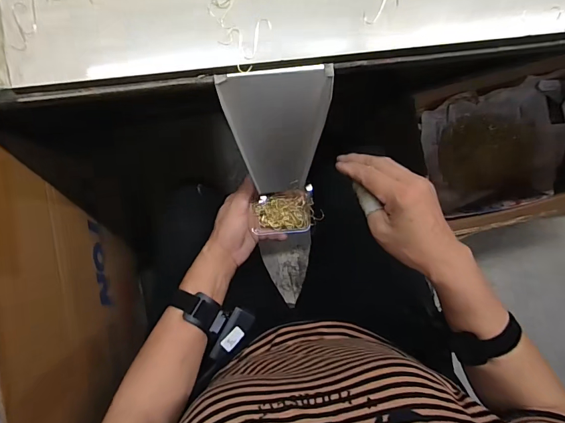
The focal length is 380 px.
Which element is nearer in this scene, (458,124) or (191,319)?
(191,319)

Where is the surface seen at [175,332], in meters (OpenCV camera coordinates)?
(-0.120, 0.135, 0.421)

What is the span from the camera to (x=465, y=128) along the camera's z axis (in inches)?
40.07

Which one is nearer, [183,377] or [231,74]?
[231,74]

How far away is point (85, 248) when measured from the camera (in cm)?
58.5

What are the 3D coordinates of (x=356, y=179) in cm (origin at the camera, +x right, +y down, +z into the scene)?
(7.2, -3.1, 36.4)

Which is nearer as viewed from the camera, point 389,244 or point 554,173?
point 389,244

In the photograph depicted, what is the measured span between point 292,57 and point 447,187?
83.9 centimetres

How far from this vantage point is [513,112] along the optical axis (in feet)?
3.381

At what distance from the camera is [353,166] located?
1.212ft

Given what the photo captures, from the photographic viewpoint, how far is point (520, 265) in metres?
1.276

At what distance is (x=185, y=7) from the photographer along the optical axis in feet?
1.162

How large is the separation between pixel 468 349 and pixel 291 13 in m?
0.378

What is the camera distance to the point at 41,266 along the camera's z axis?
0.460 meters

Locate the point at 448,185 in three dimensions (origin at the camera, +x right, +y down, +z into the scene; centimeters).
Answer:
(47.0, -7.3, 106.3)

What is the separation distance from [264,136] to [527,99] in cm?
95.2

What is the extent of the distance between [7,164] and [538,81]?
1187 mm

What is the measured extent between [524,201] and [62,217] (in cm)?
97.5

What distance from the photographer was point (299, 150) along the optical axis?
1.443 feet

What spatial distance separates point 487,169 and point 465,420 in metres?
0.877

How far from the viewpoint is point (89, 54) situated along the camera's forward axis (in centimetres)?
34.6

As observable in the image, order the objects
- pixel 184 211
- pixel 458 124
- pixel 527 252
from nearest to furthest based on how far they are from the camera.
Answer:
pixel 184 211, pixel 458 124, pixel 527 252

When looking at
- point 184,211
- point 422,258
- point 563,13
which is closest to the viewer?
point 422,258
